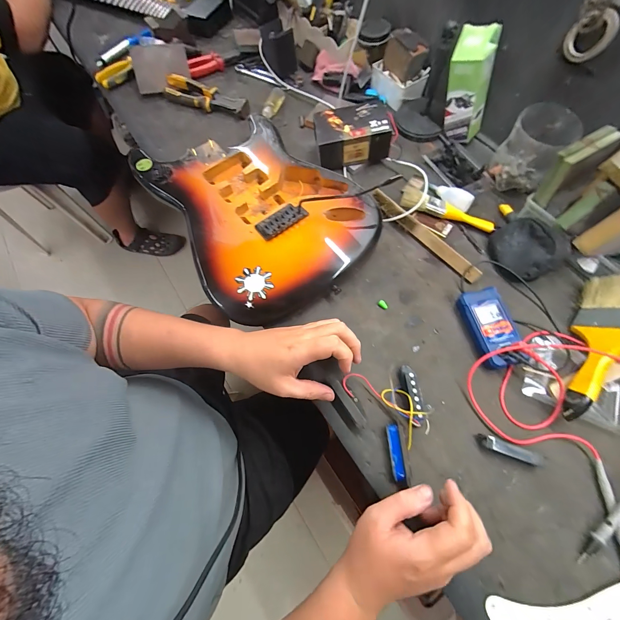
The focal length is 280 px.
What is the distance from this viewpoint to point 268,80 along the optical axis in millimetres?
689

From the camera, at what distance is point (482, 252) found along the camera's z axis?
0.477m

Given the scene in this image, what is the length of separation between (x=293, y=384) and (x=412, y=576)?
8.57 inches

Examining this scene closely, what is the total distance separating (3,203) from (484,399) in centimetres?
185.7

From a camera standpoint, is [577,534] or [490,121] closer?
[577,534]

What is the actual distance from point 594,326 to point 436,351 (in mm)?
214

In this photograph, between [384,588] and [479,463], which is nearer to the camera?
[384,588]

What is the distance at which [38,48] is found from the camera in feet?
3.262

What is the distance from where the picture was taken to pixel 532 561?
323 millimetres

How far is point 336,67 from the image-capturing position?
0.629 meters

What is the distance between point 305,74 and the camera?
0.685 meters

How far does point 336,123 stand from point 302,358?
0.442 m

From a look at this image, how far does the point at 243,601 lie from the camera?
86.7 centimetres

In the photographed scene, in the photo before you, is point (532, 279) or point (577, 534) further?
point (532, 279)

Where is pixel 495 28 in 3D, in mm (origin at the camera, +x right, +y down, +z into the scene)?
(296, -448, 451)

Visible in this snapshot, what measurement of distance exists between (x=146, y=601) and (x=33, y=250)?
1.718m

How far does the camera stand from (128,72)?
656 millimetres

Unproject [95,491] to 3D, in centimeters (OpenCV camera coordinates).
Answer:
(-17.6, 14.9, 23.2)

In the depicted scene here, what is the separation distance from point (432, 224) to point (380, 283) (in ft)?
0.491

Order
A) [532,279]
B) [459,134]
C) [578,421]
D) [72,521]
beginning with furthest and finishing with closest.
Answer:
[459,134] > [532,279] > [578,421] > [72,521]

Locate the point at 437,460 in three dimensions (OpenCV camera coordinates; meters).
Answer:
(0.165, 0.195, 0.367)

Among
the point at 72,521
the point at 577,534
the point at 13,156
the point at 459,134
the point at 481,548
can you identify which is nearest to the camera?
the point at 72,521

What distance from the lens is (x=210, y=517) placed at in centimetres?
33.2
